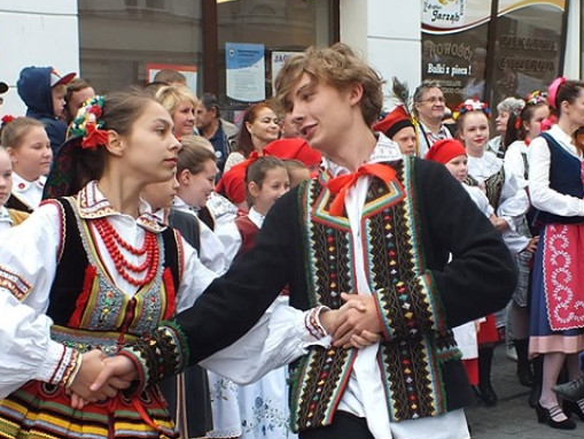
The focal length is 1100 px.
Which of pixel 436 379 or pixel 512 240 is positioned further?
pixel 512 240

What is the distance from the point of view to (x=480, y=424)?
6.68 metres

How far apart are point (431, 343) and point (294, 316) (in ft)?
1.25

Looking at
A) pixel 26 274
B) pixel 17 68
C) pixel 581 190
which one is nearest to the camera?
pixel 26 274

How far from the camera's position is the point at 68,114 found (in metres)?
7.27

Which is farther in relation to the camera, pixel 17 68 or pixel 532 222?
pixel 17 68

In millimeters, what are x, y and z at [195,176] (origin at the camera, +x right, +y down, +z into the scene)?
(-450, -202, 5265)

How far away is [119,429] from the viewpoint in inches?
111

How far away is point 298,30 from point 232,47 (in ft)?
3.01

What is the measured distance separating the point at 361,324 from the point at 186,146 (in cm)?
269

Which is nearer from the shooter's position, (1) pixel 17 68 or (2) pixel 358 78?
(2) pixel 358 78

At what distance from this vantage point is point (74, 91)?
690 centimetres

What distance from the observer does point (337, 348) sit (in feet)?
9.59

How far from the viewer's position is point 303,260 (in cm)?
302

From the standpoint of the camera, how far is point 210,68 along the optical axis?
433 inches

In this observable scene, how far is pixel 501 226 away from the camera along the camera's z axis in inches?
270

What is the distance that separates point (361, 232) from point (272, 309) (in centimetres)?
35

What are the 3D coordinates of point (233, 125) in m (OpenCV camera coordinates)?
(-0.49, -0.80, 9.54)

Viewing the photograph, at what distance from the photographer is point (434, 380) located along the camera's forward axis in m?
2.87

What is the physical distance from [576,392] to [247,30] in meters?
6.24

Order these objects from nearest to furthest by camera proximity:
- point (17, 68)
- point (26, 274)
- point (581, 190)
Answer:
1. point (26, 274)
2. point (581, 190)
3. point (17, 68)

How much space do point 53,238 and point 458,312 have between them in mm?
1057

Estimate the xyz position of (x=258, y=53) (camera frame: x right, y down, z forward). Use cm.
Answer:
(-33, -169, 1135)
